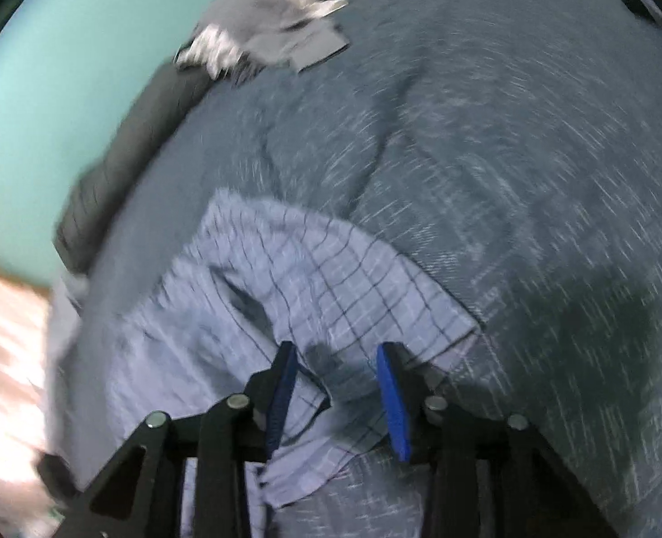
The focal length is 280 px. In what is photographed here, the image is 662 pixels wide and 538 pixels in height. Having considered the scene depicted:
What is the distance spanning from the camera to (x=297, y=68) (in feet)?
1.042

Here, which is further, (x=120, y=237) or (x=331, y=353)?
(x=120, y=237)

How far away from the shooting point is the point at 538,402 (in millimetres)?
79

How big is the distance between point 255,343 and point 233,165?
0.230 meters

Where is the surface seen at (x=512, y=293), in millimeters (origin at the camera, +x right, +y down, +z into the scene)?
(80, 10, 104)

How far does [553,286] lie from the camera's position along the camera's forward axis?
94mm

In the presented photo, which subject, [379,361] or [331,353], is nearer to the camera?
[379,361]

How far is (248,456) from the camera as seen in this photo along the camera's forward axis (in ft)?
0.212

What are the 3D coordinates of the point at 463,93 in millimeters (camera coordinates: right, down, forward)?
(92, -125, 152)

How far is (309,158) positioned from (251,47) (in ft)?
1.554

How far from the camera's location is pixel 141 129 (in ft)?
1.945

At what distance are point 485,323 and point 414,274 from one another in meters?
0.042

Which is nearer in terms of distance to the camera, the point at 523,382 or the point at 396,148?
the point at 523,382

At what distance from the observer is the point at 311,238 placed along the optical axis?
16.7 cm

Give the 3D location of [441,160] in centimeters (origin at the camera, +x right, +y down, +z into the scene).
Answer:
(6.5, -6.5, 14.8)

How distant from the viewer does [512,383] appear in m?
0.090

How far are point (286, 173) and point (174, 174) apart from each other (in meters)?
0.371

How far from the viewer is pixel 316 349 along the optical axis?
143 mm

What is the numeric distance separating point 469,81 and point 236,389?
273mm

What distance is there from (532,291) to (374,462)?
10.9 centimetres

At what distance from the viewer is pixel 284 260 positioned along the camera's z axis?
0.173 m

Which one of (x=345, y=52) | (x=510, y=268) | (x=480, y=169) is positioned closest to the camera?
(x=510, y=268)

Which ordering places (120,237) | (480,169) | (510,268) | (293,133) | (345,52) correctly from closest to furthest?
(510,268), (480,169), (293,133), (345,52), (120,237)
